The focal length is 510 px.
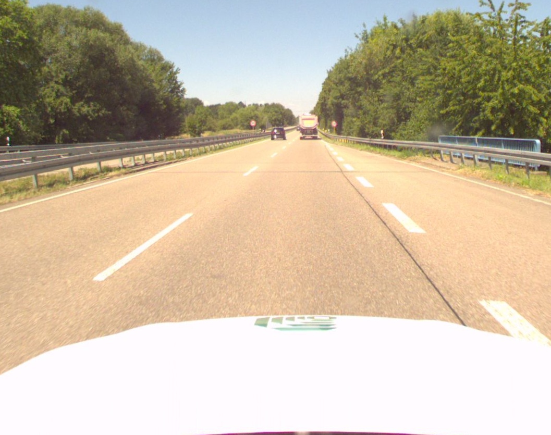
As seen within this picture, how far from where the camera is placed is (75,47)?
51.1 metres

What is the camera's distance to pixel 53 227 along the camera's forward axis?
826cm

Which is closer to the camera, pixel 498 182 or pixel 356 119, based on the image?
pixel 498 182

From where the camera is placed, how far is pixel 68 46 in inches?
1986

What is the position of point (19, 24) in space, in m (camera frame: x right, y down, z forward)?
(-19.28, -14.35, 36.68)

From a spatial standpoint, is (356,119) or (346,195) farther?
(356,119)

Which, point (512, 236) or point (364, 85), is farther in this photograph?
point (364, 85)

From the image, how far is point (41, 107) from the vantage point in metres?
47.1

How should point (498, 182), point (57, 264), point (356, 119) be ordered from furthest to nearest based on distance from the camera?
1. point (356, 119)
2. point (498, 182)
3. point (57, 264)

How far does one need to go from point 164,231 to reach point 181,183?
7197 millimetres

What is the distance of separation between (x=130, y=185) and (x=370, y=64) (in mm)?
29388

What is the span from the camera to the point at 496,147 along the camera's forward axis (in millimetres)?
18728

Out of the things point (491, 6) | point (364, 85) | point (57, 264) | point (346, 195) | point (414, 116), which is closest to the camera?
point (57, 264)

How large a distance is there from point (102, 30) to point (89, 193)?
49749mm

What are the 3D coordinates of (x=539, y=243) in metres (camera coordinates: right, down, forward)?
(3.56, 0.31, 6.89)

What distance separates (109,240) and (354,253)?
134 inches

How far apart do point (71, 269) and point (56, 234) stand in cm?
208

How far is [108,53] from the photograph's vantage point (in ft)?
182

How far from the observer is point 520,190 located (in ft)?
41.5

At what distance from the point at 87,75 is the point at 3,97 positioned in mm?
17167

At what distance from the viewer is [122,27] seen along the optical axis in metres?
57.8

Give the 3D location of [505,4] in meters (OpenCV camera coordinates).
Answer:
(11.23, -10.16, 22.92)

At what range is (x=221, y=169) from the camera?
2025 cm
